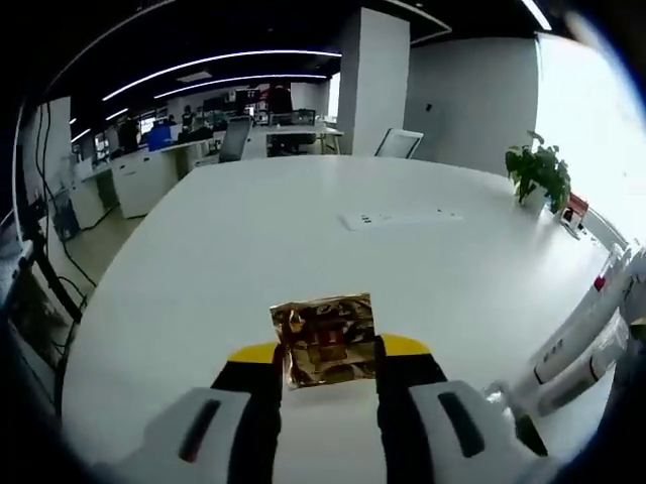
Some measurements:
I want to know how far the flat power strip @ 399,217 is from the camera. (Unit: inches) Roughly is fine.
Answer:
16 in
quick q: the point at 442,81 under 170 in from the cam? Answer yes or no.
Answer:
yes
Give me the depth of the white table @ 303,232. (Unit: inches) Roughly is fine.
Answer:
13 in
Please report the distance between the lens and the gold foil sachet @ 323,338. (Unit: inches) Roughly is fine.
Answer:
5 in
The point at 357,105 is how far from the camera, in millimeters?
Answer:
2212 mm
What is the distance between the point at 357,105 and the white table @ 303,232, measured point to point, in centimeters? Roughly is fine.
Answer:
253 cm
